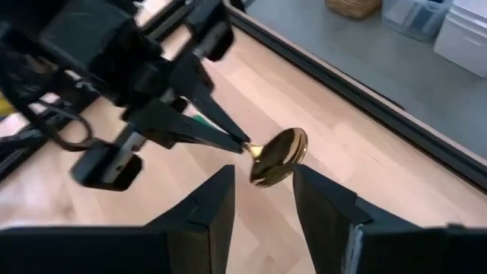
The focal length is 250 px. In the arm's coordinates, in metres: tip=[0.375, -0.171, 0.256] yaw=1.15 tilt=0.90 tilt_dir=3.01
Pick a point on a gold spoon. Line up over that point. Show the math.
Gold spoon: at (276, 156)
Spot straight below the gripper: (317, 238)
Gap right in the image ~ -0.002 m
Gap up in the image ~ 0.026 m
Image right, in the arm's axes = (cos(yaw), sin(yaw)) = (cos(1.15), sin(1.15)) = (0.408, 0.913)
Image up, in the arm's axes = (-sin(yaw), cos(yaw)) = (-0.913, 0.408)
Move = gap right * image right + gap up * image up = -0.002 * (0.408, 0.913) + 0.026 * (-0.913, 0.408) = (-0.025, 0.009) m
New position = tip + move = (0.375, -0.171) + (-0.025, 0.009) = (0.350, -0.162) m
Length of the move = sqrt((-0.025)**2 + 0.009**2) = 0.027 m
Already lined up (within 0.02 m)? 0.027 >= 0.02, so no
